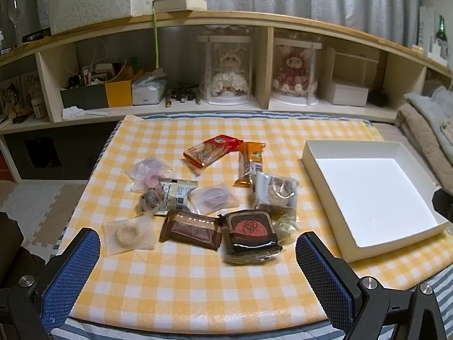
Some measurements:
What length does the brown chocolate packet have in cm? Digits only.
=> 8.6
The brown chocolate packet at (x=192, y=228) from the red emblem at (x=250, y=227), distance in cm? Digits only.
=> 8.2
